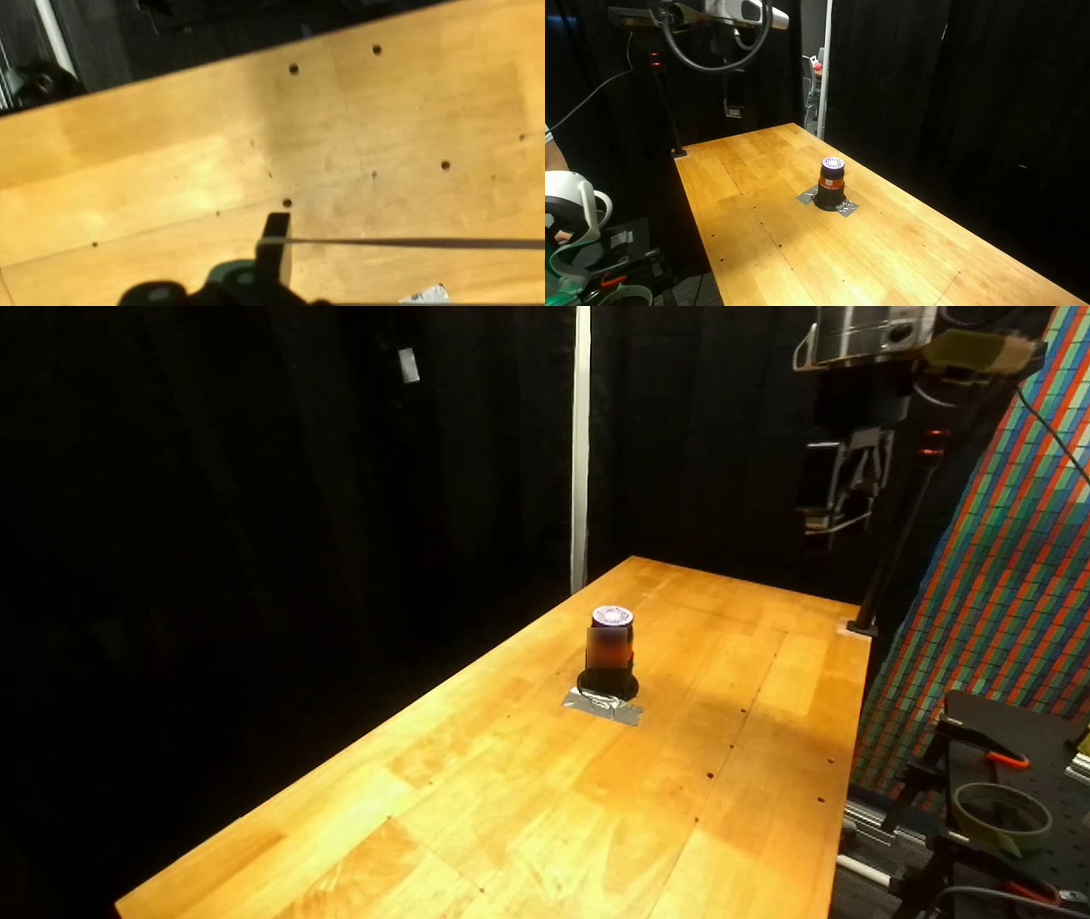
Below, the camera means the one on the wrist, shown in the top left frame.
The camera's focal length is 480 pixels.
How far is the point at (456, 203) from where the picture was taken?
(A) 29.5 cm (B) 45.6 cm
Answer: B
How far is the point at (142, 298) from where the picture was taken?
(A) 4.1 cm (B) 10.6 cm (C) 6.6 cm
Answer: B
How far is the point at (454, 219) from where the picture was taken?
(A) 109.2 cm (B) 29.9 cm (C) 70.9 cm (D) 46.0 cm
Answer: D
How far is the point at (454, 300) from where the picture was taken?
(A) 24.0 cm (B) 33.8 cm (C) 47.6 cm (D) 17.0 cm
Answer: C
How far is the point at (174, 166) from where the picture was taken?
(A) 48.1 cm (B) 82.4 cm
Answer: A
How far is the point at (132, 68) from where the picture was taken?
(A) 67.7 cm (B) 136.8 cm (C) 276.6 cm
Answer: B
